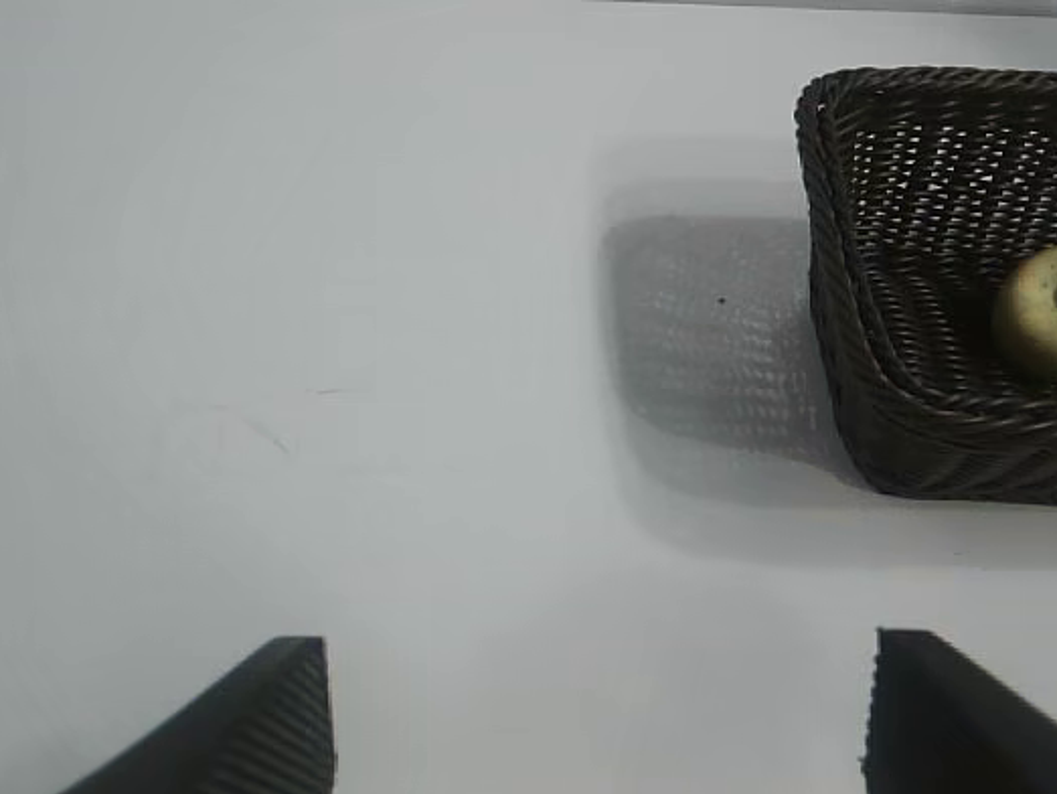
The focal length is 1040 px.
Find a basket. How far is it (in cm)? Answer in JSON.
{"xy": [946, 173], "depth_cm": 48.0}
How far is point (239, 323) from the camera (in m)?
0.469
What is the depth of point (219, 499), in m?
0.412
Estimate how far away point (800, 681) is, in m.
0.387
